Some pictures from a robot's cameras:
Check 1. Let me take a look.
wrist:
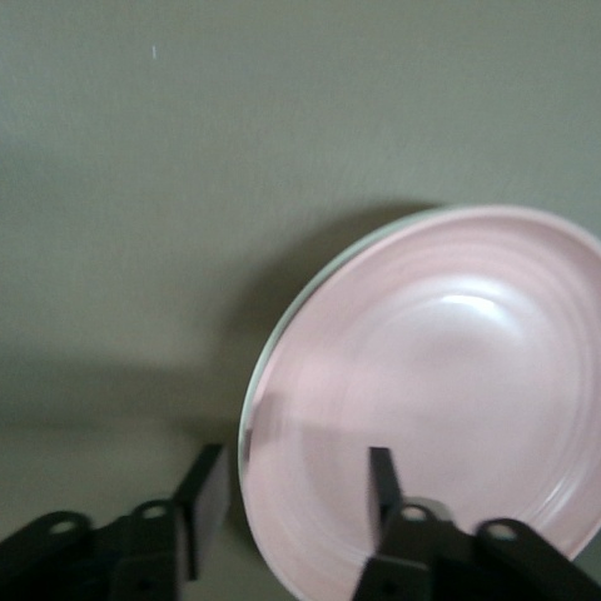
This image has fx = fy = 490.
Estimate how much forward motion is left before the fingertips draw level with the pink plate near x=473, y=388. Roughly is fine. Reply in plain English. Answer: Around 64 mm to go.
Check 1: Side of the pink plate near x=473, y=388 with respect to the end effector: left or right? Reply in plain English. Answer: For the pink plate near x=473, y=388, it's right.
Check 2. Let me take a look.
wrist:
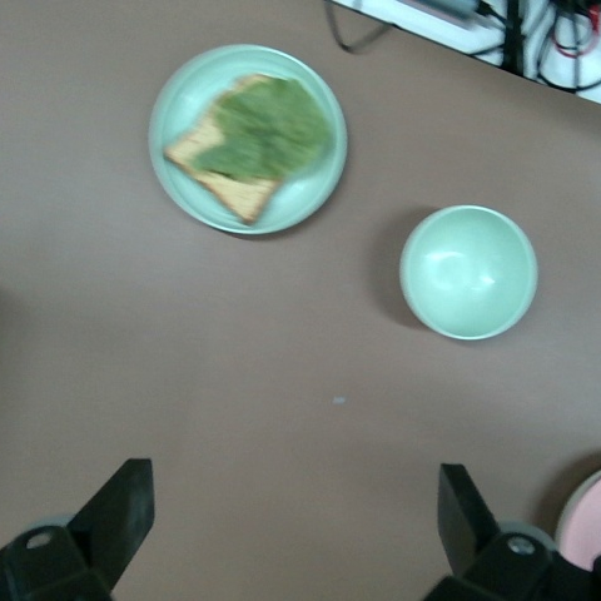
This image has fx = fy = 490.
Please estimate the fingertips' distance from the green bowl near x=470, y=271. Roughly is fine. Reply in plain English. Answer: approx 412 mm
